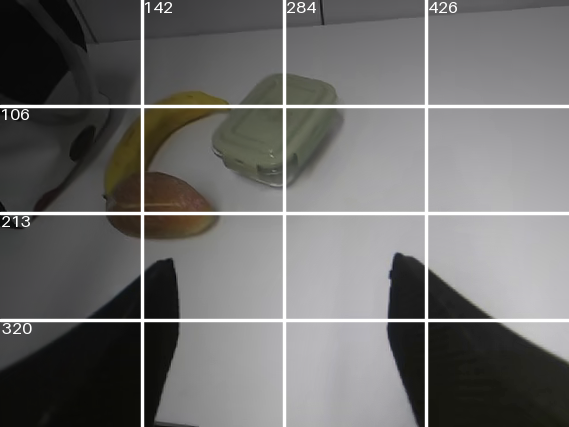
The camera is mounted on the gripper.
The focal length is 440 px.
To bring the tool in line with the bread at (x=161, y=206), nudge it left.
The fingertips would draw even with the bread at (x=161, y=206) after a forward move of 28.6 cm.
